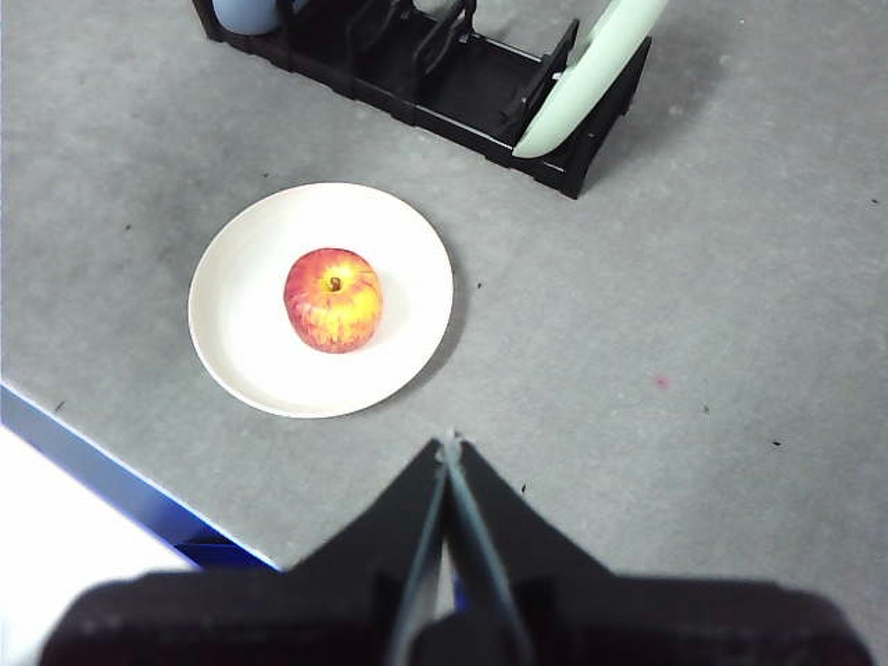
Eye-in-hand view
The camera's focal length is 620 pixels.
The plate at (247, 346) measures 198 mm across.
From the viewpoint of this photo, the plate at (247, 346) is 476 mm away.
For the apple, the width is 66 mm.
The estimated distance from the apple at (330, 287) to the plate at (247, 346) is 91 mm.
